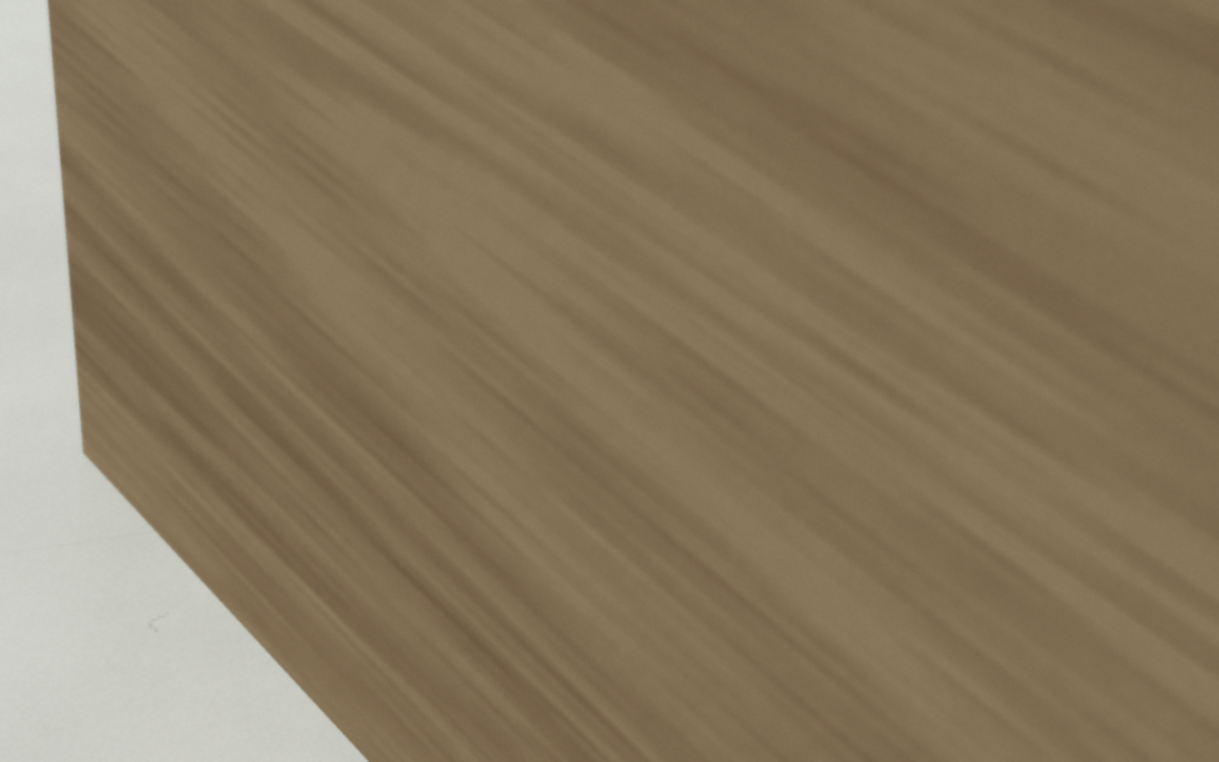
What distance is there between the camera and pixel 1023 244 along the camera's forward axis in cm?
21.4

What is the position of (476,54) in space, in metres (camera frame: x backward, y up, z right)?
(-0.278, 0.033, -0.014)

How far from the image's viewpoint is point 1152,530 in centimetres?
21.0

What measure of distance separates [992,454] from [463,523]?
0.099 meters

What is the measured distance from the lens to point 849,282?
0.235 meters

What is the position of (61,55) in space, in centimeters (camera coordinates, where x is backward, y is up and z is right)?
(-37.6, 4.5, -7.6)

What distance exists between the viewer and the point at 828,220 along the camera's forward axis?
0.235 metres

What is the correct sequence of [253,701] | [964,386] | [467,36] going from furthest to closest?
[253,701] → [467,36] → [964,386]

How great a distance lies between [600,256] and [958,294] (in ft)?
0.181

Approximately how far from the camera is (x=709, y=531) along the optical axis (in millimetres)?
265

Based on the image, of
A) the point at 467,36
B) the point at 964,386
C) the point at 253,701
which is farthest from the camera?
the point at 253,701

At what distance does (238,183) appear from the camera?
1.106ft

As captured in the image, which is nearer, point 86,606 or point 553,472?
point 553,472

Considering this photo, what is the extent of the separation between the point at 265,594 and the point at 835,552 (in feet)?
0.450

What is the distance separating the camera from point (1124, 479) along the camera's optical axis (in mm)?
211

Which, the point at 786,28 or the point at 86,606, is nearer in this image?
the point at 786,28

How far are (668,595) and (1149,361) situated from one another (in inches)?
3.23

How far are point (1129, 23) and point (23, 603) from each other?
0.225 meters

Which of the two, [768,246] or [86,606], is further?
[86,606]

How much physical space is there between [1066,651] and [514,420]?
0.284 ft

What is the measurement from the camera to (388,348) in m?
0.314

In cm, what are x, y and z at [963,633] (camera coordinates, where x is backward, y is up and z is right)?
(-23.4, -2.2, 3.1)

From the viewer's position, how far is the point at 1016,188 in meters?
0.212
